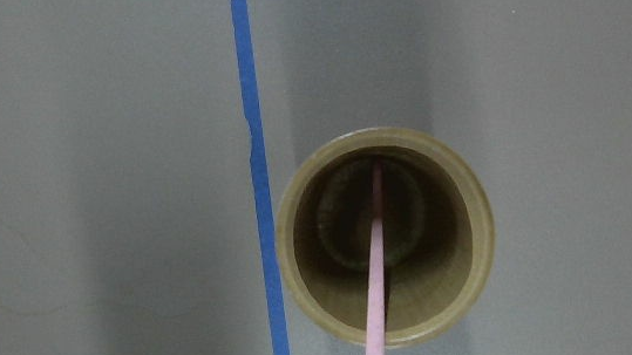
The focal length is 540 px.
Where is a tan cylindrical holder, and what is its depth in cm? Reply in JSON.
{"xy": [325, 216], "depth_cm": 31.6}
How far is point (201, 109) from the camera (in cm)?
33.3
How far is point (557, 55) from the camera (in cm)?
32.1
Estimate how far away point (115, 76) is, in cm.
33.6
